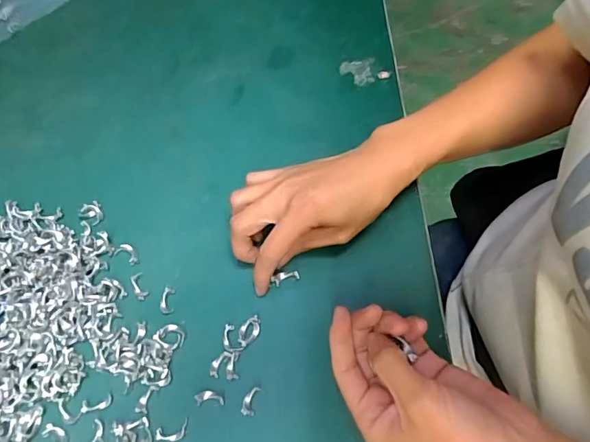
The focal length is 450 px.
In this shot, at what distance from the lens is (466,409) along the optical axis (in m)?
0.224

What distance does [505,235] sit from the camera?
1.242ft

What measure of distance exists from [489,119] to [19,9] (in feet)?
1.566

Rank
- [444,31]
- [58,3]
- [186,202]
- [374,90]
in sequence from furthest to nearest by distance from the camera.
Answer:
[444,31], [58,3], [374,90], [186,202]

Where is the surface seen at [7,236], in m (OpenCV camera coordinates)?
(-0.226, 0.012, 0.355)

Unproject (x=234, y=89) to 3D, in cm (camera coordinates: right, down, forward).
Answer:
(-5.7, -12.3, 42.2)

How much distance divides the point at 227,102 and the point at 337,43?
126mm

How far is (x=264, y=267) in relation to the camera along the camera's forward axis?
0.316 m

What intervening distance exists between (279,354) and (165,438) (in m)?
0.092

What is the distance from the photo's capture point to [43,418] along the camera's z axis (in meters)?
0.303

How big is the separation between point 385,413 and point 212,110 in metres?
0.293

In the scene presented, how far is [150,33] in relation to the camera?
1.507 feet

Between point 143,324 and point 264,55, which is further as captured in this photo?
point 264,55

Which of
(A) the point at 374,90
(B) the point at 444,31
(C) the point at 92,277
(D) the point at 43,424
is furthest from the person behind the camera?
(B) the point at 444,31

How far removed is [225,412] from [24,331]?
157 mm

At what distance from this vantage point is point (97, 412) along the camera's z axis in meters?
0.304

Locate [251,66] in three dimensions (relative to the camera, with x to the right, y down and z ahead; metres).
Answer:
(-0.042, -0.149, 0.433)

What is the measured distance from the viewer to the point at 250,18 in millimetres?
459

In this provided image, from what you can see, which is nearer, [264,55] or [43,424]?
[43,424]

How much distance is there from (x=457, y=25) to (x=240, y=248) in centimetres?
144.9

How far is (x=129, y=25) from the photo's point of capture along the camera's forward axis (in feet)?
1.539

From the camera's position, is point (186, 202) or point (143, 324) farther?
point (186, 202)

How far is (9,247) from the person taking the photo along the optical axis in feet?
1.148
